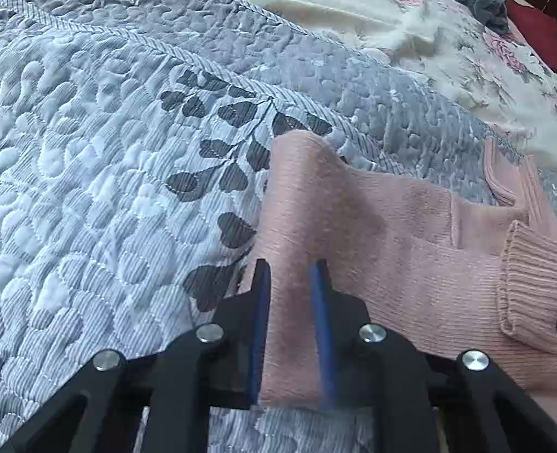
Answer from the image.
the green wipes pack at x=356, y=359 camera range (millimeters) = not in frame
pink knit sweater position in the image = x=403, y=245
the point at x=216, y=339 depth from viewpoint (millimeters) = 80
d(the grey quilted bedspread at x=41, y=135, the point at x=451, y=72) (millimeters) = 557
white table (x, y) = not found
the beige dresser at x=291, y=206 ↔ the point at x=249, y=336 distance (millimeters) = beige dresser not found
